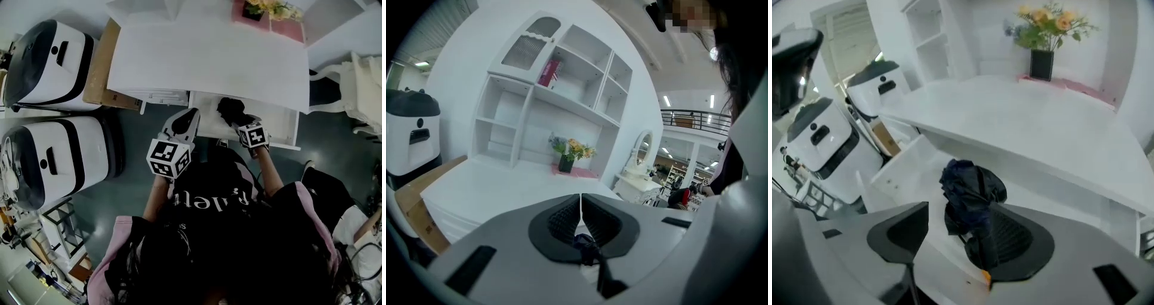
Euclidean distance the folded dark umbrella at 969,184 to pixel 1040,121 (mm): 182
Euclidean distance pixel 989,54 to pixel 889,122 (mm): 644
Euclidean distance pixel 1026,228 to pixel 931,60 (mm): 861
